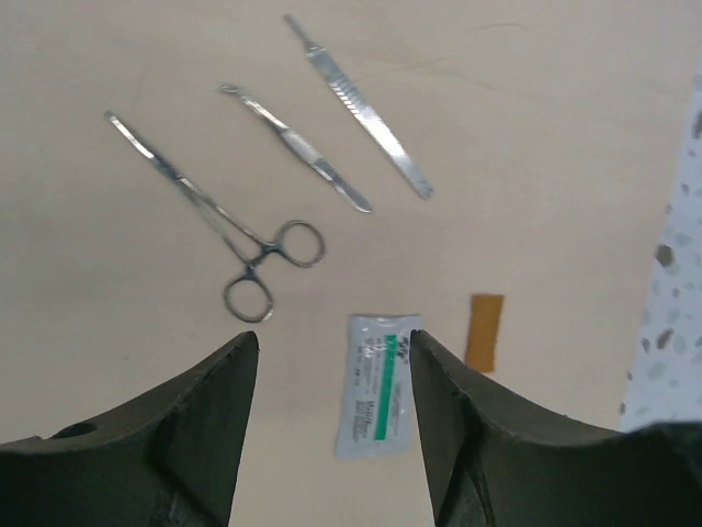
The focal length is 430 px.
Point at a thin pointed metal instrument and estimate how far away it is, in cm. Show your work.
Position in the image: (296, 143)
Edge pixels: (227, 83), (371, 209)
Span in pixels = sqrt((371 - 227)**2 + (209 - 83)**2) = 191 px
True span ~ 10.0 cm
Depth = focal length * true span / span in pixels = 430 * 10.0 / 191 = 22.5 cm
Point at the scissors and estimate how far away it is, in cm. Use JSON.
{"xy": [203, 202], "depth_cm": 22.1}
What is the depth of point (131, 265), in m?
0.216
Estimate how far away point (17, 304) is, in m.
0.204
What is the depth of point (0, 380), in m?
0.208
